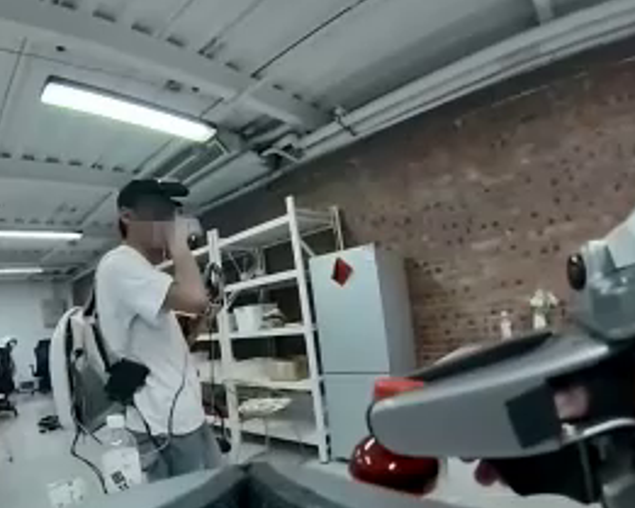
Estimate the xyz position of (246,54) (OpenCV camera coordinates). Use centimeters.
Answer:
(-44.9, -142.3, 242.1)

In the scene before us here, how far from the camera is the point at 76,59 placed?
194.4 cm

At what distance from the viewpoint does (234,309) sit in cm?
339.9

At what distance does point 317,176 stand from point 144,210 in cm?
249.5

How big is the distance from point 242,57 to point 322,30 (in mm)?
592

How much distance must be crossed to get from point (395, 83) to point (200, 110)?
5.509ft

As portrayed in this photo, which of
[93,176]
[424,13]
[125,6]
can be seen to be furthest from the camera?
[93,176]

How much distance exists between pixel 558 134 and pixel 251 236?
95.50 inches

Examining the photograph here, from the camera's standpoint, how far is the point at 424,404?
0.471ft

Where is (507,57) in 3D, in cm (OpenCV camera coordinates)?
(127.6, -128.2, 224.7)

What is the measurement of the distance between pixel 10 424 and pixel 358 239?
512.9 cm

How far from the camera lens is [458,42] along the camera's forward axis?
2.647m

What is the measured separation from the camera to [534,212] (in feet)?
8.007

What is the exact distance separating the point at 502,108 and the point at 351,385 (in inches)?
89.07

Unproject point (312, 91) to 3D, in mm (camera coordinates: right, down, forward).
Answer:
(-8, -1371, 3011)

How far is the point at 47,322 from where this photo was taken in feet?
15.186

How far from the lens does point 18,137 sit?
249.4 centimetres

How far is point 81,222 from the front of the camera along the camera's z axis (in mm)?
4568

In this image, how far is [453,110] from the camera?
9.093 feet

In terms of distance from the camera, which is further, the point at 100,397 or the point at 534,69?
the point at 534,69

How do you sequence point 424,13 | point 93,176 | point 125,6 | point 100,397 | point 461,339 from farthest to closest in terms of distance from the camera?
1. point 93,176
2. point 461,339
3. point 424,13
4. point 125,6
5. point 100,397

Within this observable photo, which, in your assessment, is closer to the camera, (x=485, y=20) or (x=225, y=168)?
(x=485, y=20)
